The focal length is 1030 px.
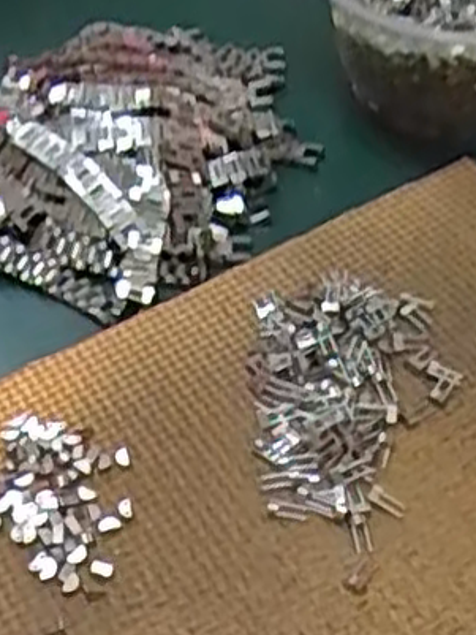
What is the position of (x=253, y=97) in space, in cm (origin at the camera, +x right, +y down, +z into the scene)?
(0.6, -9.3, 45.1)

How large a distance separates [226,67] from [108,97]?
2.51 inches

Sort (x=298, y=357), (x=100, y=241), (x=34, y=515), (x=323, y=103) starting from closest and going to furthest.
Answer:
(x=34, y=515), (x=298, y=357), (x=100, y=241), (x=323, y=103)

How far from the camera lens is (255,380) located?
344mm

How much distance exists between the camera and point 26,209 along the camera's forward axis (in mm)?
403

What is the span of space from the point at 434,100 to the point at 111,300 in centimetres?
15.3

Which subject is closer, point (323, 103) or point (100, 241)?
point (100, 241)

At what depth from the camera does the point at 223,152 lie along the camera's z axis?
1.352 ft

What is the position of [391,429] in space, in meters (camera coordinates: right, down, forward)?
(0.049, 0.036, 0.330)

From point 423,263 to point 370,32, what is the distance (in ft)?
0.365

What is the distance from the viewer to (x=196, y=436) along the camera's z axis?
1.091ft

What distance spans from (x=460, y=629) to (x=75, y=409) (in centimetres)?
14.0

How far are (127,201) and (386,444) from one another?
138 mm

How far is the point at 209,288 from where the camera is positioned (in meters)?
0.380

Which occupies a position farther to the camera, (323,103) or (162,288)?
(323,103)

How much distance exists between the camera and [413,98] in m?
0.428

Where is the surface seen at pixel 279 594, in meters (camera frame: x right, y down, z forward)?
(0.012, 0.080, 0.294)

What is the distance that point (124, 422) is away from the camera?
33.5 centimetres

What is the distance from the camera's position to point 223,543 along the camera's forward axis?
12.03 inches

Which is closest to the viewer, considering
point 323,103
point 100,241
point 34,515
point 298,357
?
point 34,515

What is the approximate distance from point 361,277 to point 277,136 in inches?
3.73

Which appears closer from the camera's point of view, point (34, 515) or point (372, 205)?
point (34, 515)

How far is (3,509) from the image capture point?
12.20 inches
